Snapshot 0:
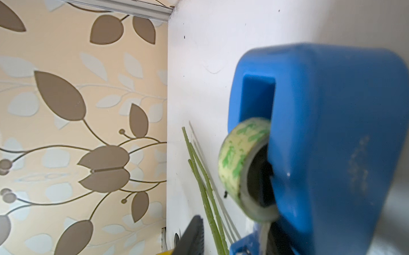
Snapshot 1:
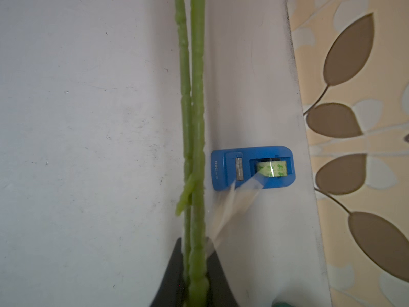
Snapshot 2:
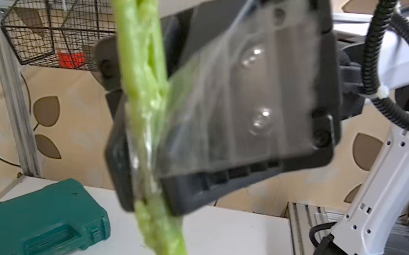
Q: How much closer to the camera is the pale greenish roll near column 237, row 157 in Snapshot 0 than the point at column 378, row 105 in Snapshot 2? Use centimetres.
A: 15.3 centimetres
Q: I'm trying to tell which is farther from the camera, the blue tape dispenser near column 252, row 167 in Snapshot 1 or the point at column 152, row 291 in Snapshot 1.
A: the blue tape dispenser near column 252, row 167 in Snapshot 1
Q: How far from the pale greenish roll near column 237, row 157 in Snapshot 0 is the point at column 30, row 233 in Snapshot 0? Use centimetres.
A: 86.3 centimetres
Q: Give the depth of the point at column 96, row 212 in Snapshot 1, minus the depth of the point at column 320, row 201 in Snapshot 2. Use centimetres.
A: -66.1 centimetres
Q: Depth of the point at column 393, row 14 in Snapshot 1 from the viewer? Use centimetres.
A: 29.9 centimetres
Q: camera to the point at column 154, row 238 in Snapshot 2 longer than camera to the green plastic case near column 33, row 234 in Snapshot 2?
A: no
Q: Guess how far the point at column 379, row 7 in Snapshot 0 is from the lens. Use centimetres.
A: 6.6 centimetres
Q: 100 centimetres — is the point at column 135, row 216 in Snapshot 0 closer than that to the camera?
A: yes
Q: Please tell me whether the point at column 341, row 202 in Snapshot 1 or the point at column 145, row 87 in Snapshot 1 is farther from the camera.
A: the point at column 341, row 202 in Snapshot 1
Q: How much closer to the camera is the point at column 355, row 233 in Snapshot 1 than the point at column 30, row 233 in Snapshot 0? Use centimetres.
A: 33.2 centimetres
